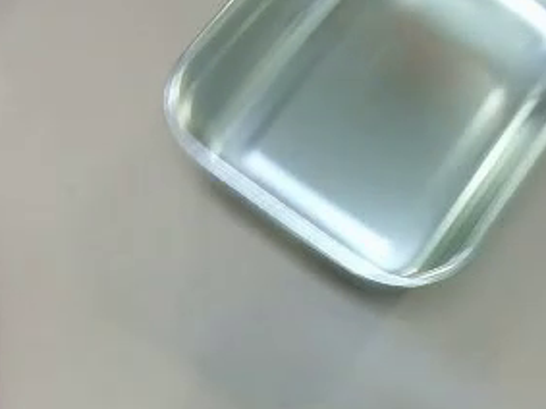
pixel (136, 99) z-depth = 30.9 centimetres
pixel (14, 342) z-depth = 27.8 centimetres
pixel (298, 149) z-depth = 30.2 centimetres
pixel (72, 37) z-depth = 31.9 centimetres
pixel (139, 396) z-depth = 27.2 centimetres
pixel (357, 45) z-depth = 31.6 centimetres
